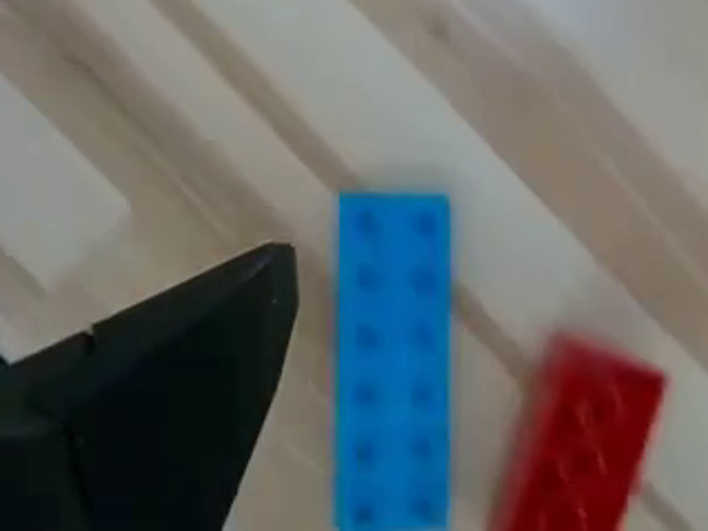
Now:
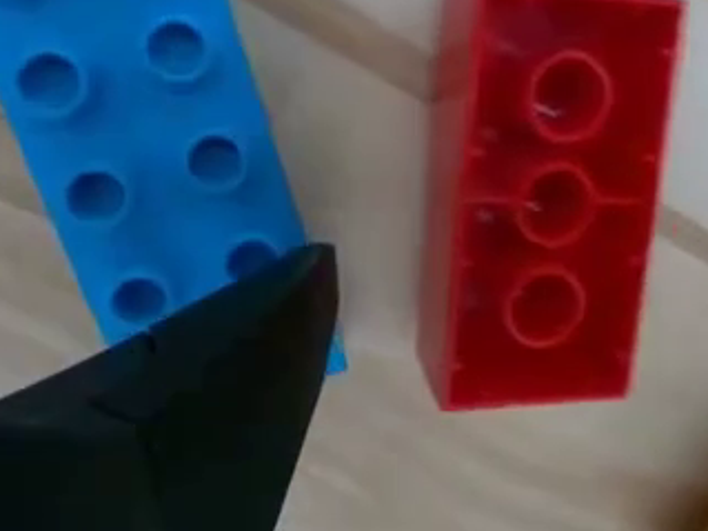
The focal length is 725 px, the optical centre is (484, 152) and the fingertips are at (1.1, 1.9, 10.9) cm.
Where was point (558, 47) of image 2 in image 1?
[600, 385]
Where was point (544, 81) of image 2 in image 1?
[588, 396]
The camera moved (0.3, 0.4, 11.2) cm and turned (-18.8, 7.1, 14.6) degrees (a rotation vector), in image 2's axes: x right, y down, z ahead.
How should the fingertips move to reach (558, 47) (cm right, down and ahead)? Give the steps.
In image 1: (600, 385)
Lens distortion: small
With the camera's turn undone = (600, 385) rotated by (18.8, -7.1, -14.6) degrees = (529, 117)
Shift in y = 117 - 47 = 70 px
Pixels from centre = 117 - 152 = -35 px
Depth = (focal length * move down - pixels from centre * move ahead) / shift = (725 * 0.4 - (-35) * 11.2) / 70 = (290 - (-392)) / 70 = 682 / 70 = 9.7 cm
Right of the camera = (x - centre x) * depth / focal length = (558 - 484) * 9.7 / 725 = 1.0 cm
Down from the camera = (y - centre y) * depth / focal length = (47 - 152) * 9.7 / 725 = -1.4 cm
From the fingertips = (right, down, depth) - fingertips = (1.0, -1.4, 9.7) - (1.1, 1.9, 10.9) = (-0.1, -3.3, -1.2) cm
Between the fingers? no
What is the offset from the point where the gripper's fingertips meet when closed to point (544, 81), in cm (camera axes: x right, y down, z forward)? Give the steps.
In image 1: (588, 396)
Lens distortion: small
With the camera's turn undone = (588, 396) rotated by (18.8, -7.1, -14.6) degrees = (520, 130)
Shift in y = 130 - 81 = 49 px
Pixels from centre = 130 - 152 = -22 px
Depth = (focal length * move down - pixels from centre * move ahead) / shift = (725 * 0.4 - (-22) * 11.2) / 49 = (290 - (-246.4)) / 49 = 536.4 / 49 = 10.9 cm
Right of the camera = (x - centre x) * depth / focal length = (544 - 484) * 10.9 / 725 = 0.9 cm
Down from the camera = (y - centre y) * depth / focal length = (81 - 152) * 10.9 / 725 = -1.1 cm
From the fingertips = (right, down, depth) - fingertips = (0.9, -1.1, 10.9) - (1.1, 1.9, 10.9) = (-0.2, -3.0, 0.0) cm
Between the fingers? no
